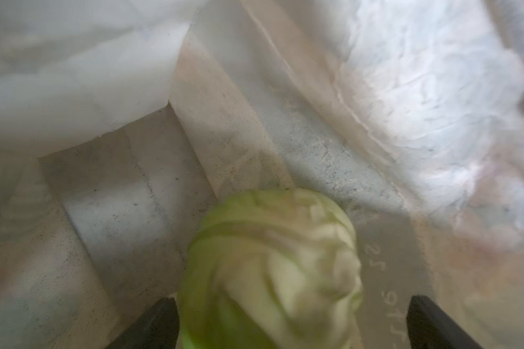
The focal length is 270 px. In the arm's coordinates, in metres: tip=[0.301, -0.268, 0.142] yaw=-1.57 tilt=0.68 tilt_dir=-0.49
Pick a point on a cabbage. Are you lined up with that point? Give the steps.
Cabbage: at (268, 297)
Spot straight below the gripper: (281, 309)
Gap right in the image ≈ -0.005 m
Gap up in the image ≈ 0.004 m
Image right, in the arm's axes = (cos(yaw), sin(yaw)) = (cos(-1.57), sin(-1.57)) = (0.001, -1.000)
Image up, in the arm's axes = (-sin(yaw), cos(yaw)) = (1.000, 0.001)
Move = gap right × image right + gap up × image up = -0.005 × (0.001, -1.000) + 0.004 × (1.000, 0.001) = (0.004, 0.005) m
Goal = tip + move = (0.301, -0.268) + (0.004, 0.005) = (0.305, -0.263) m
Length of the move = √(0.004² + 0.005²) = 0.006 m
Lined up (within 0.02 m)? 0.006 < 0.02, so yes
